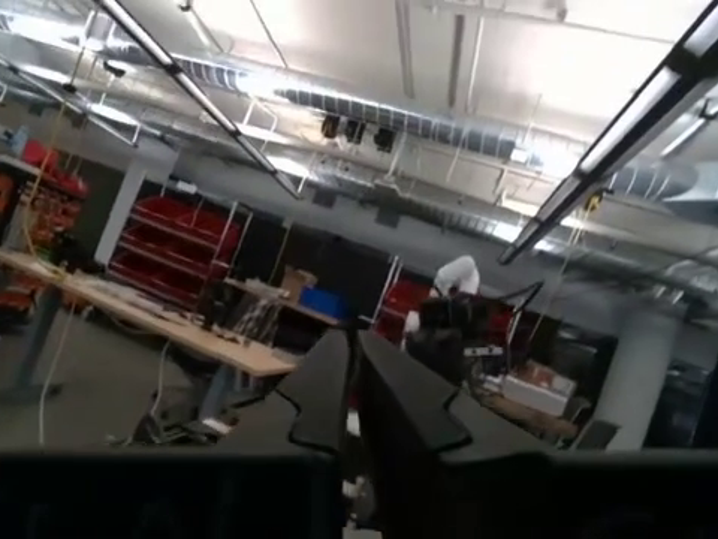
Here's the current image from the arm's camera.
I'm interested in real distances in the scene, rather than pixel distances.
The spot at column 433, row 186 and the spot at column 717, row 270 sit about 2.7 meters from each other.
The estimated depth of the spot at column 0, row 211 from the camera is 2.8 meters.
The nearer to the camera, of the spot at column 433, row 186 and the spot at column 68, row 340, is the spot at column 68, row 340.
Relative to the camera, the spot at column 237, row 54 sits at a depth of 4.3 meters.
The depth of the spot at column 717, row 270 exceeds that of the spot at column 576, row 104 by 1.1 meters.
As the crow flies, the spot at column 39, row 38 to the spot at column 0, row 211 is 2.5 meters.
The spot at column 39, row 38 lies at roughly 4.3 meters from the camera.
